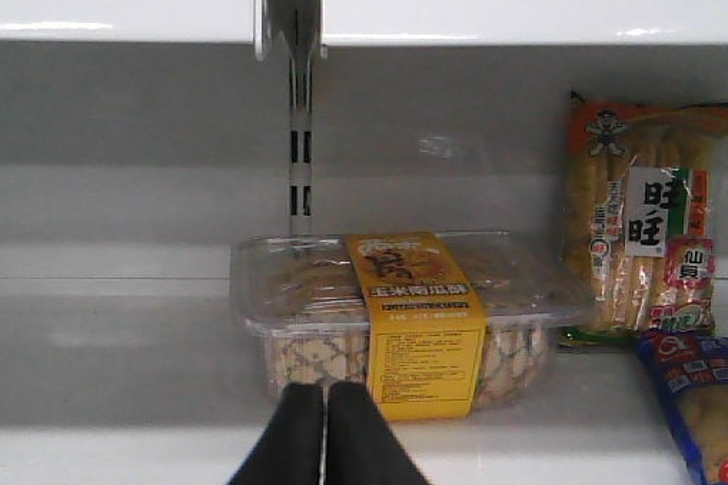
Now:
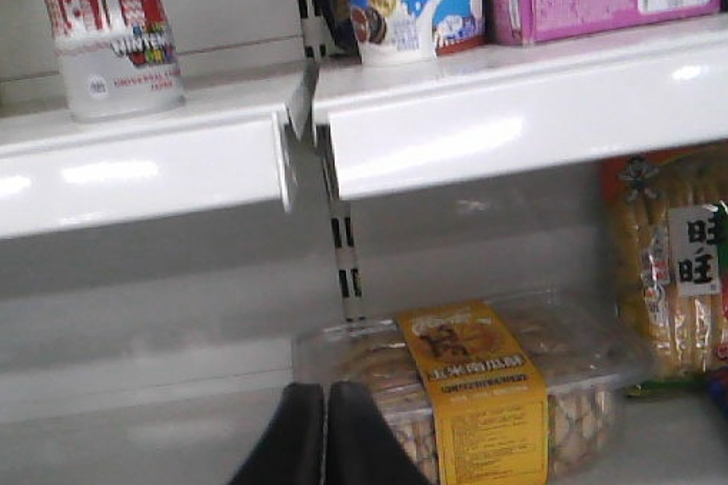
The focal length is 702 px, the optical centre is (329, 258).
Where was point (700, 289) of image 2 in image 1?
[645, 250]
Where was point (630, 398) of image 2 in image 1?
[560, 347]
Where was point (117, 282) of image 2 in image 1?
[56, 163]
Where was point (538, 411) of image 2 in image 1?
[474, 339]
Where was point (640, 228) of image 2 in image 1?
[598, 182]
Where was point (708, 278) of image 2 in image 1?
[655, 240]
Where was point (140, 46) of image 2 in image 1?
out of view
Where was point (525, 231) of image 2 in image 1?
[485, 171]
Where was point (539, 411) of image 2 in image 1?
[475, 339]
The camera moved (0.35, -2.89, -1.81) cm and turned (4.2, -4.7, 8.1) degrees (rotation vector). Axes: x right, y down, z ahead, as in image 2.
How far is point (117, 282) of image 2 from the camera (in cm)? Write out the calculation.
In image 1: (56, 163)
Lens distortion: small
Without the rotation = (56, 163) rotated by (-4.2, 4.7, -8.1) degrees = (115, 251)
Shift in y = 251 - 282 = -31 px
Pixels from centre = 251 - 258 = -7 px
Depth = (focal length · move down - pixels from centre · move ahead) / shift = (702 · (-2.89) - (-7) · (-1.81)) / (-31) = (-2028.78 - 12.67) / (-31) = -2041.45 / (-31) = 65.9 cm
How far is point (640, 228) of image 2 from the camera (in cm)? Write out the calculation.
In image 1: (598, 182)
Lens distortion: small
Without the rotation = (598, 182) rotated by (-4.2, 4.7, -8.1) degrees = (654, 190)
Shift in y = 190 - 228 = -38 px
Pixels from centre = 190 - 258 = -68 px
Depth = (focal length · move down - pixels from centre · move ahead) / shift = (702 · (-2.89) - (-68) · (-1.81)) / (-38) = (-2028.78 - 123.08) / (-38) = -2151.86 / (-38) = 56.6 cm
